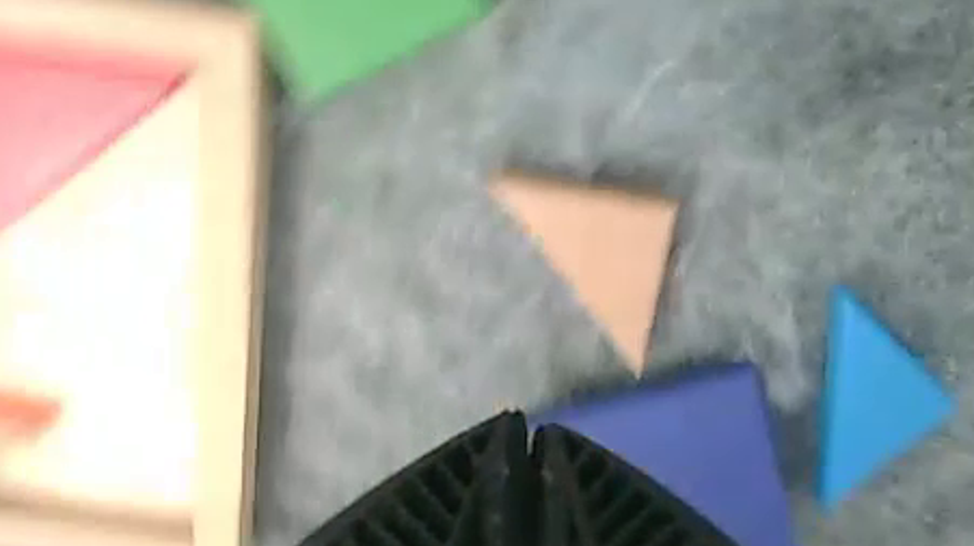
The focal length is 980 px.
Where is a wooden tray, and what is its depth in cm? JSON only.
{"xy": [230, 275], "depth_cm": 18.1}
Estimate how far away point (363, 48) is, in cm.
16.3
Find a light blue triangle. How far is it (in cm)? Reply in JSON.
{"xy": [871, 391], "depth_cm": 18.8}
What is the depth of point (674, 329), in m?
0.193
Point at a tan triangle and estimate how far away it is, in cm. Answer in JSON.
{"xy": [597, 247], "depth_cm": 18.2}
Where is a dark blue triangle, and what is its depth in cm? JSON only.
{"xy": [696, 445], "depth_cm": 19.5}
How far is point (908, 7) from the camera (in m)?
0.168
